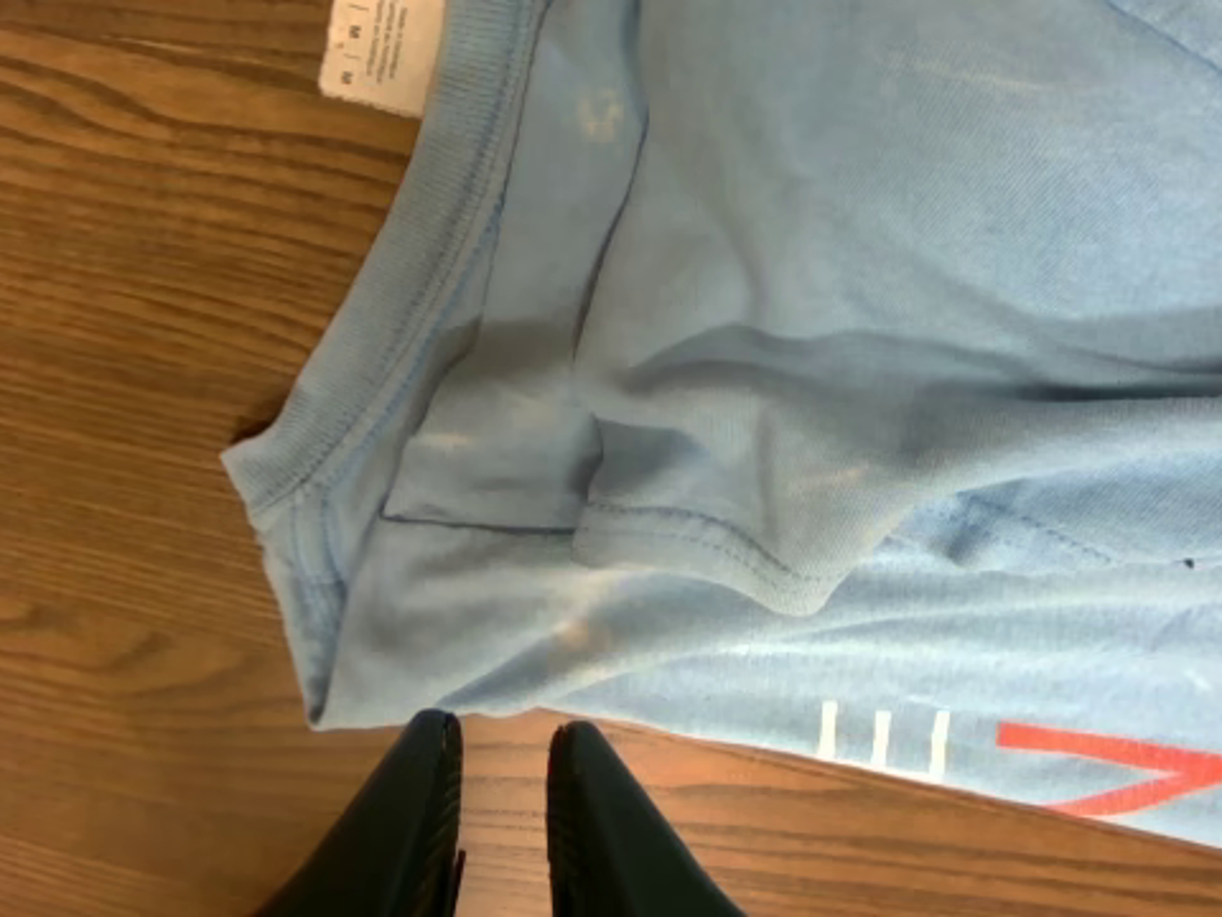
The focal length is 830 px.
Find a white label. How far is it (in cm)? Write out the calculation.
Pixel: (390, 59)
Edges: (329, 39), (437, 60)
Span in the image = sqrt((437 - 329)^2 + (60 - 39)^2) = 110 px
Real span ≈ 2.2 cm
Depth = focal length * real span / span in the image = 830 * 2.2 / 110 = 16.6 cm
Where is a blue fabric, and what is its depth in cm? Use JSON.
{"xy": [793, 444], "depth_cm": 17.6}
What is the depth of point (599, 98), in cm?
16.3
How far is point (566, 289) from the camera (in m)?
0.182
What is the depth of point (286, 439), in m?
0.204
